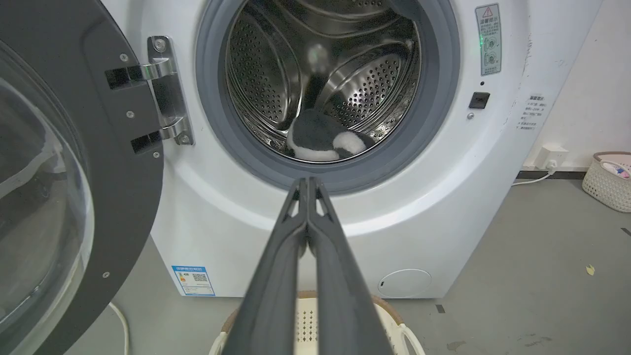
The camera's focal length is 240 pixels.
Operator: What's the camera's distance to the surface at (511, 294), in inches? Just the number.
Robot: 23.0
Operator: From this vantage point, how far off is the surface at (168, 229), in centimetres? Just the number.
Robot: 42.4
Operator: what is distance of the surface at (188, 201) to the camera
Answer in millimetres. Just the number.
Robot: 391
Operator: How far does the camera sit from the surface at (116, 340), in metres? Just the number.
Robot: 0.487
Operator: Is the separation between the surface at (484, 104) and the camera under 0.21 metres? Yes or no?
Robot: No.
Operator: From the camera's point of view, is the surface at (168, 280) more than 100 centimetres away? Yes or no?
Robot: No.
